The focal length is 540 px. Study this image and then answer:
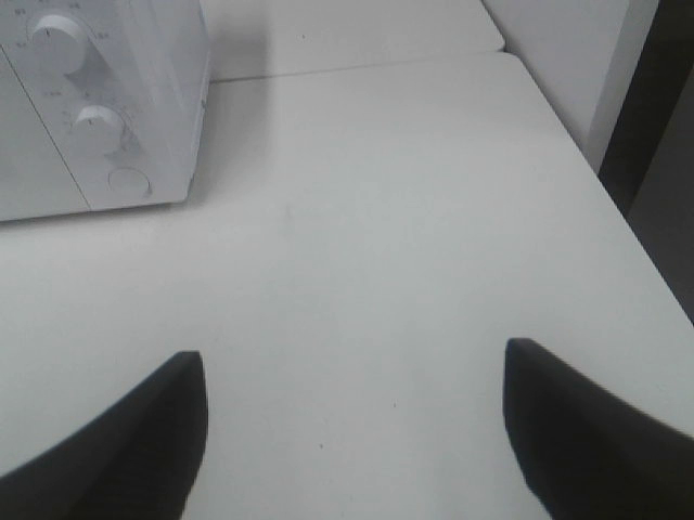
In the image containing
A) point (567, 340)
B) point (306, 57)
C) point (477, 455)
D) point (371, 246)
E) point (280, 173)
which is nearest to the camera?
point (477, 455)

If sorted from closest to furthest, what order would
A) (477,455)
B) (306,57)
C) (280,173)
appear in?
1. (477,455)
2. (280,173)
3. (306,57)

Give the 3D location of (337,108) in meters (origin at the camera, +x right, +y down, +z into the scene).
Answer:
(-0.012, -0.160, 0.665)

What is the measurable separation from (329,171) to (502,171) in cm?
18.2

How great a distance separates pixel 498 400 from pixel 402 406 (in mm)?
69

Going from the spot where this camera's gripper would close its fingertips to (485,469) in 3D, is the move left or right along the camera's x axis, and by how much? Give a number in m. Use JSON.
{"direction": "right", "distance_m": 0.086}

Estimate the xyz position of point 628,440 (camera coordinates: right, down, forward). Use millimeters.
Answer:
(40, 29, 77)

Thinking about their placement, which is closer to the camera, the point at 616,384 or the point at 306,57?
the point at 616,384

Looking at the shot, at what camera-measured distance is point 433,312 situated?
1.473ft

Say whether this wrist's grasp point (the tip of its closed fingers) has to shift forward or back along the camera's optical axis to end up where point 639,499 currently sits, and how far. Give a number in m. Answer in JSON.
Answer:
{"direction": "back", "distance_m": 0.046}

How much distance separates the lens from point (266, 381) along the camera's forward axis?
41.4cm

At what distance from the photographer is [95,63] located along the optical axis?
426 mm

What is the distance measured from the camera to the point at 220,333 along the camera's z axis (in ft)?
1.466

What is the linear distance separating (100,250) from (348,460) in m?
0.313

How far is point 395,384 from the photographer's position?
1.333 ft

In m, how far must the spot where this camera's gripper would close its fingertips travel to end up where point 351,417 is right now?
0.289

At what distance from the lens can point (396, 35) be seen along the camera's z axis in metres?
0.783

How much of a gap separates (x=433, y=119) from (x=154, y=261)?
350 millimetres

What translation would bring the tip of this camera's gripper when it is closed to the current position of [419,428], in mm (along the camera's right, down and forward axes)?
(46, 94, 266)

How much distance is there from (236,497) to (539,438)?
1.007ft

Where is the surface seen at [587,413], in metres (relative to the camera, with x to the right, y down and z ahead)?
(0.038, 0.027, 0.086)

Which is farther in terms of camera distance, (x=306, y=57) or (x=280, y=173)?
(x=306, y=57)

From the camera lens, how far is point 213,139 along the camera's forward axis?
63.4cm

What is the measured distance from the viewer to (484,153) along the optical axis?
0.590 metres

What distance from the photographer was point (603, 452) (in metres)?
0.080

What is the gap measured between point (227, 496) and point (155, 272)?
0.715 ft

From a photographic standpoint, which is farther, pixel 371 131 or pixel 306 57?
pixel 306 57
